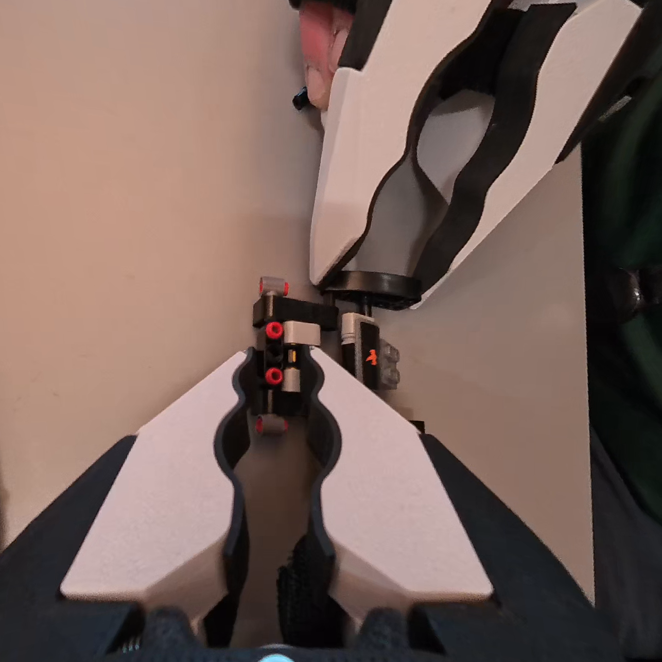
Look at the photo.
Prompt: Please verify whether the lens is less than 30 centimeters from the white table at (53, 142).
A. Yes
B. No
Response: A.

Prompt: dist the white table at (53, 142) to the lego subassembly at (285, 356)?
A. 6 centimeters
B. 11 centimeters
C. 1 centimeter
D. 3 centimeters
Response: B.

Prompt: how far away is the lego subassembly at (285, 356) from the camera in this shot
A. 8 centimeters
B. 14 centimeters
Response: B.

Prompt: dist the surface at (556, 396) to the surface at (195, 167)?
A. 19 centimeters
B. 9 centimeters
Response: A.

Prompt: Depth-wise, which is further back, the surface at (37, 395) or the surface at (556, 396)?
A. the surface at (37, 395)
B. the surface at (556, 396)
Response: B.

Prompt: Estimate the real-world distance between the surface at (37, 395) and the surface at (196, 455).
A. 8 centimeters
B. 17 centimeters
Response: A.

Prompt: How far is the surface at (319, 137) located from the surface at (360, 92)?
A. 7 centimeters
B. 5 centimeters
Response: A.

Prompt: Can you tell if the surface at (360, 92) is closer to the camera than the surface at (319, 137)?
A. Yes
B. No
Response: A.

